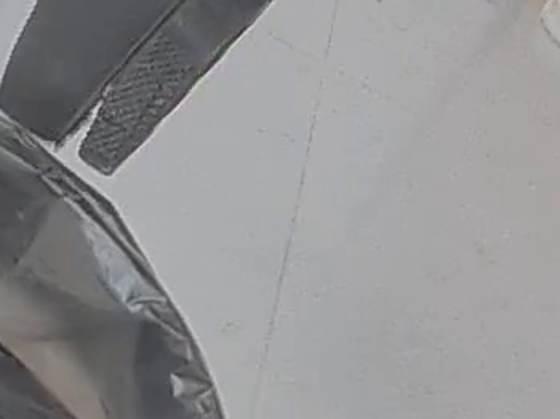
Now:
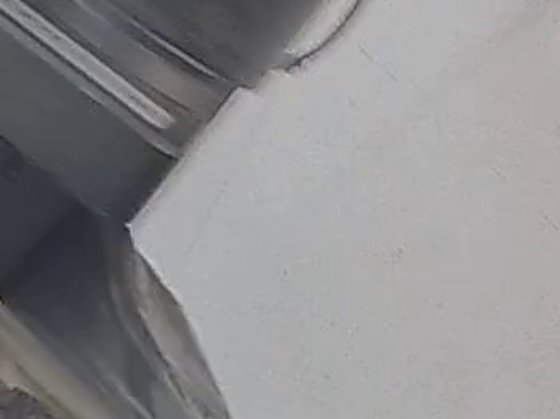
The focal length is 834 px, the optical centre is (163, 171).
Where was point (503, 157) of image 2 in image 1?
[522, 159]
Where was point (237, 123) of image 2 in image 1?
[282, 179]
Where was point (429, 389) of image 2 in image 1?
[516, 383]
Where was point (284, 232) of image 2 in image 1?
[351, 268]
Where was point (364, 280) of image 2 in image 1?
[432, 297]
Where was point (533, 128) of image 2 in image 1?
[541, 126]
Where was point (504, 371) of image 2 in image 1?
out of view
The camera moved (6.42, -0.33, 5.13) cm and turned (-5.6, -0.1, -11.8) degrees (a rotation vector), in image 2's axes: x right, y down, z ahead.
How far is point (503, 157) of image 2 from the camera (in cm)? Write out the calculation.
Same point in image 1: (522, 159)
Lens distortion: too large to triangulate
Depth by eye ≈ 123.2 cm
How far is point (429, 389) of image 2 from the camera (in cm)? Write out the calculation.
Same point in image 1: (516, 383)
Lens distortion: too large to triangulate
Depth by eye ≈ 80.7 cm
